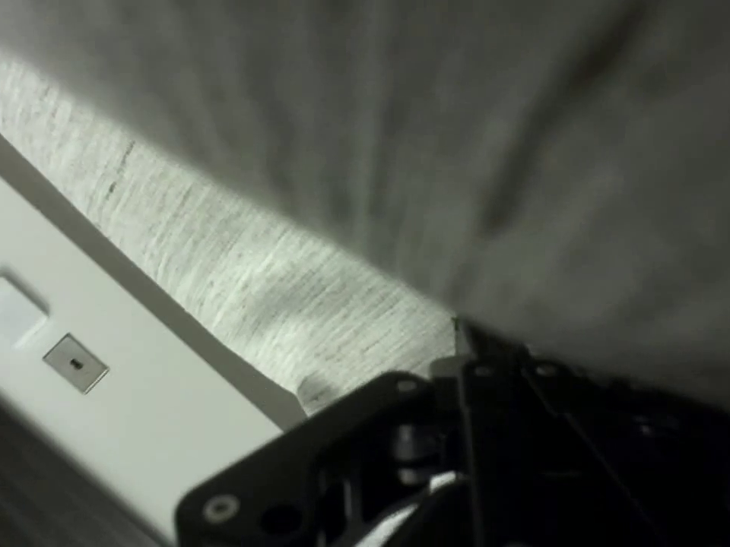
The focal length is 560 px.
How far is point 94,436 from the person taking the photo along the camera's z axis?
3.344ft

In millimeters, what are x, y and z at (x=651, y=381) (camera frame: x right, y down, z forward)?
(61, 23, 118)

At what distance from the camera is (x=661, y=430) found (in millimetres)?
109

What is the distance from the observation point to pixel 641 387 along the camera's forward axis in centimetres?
11.8

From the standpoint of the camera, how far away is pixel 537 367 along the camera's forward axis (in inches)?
5.03

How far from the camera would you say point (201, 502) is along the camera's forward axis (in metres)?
0.09

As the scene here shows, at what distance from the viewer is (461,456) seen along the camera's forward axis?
12.0 cm

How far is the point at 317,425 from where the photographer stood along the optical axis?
0.11 metres

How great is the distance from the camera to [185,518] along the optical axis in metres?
0.09

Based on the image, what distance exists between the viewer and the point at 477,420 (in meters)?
0.10
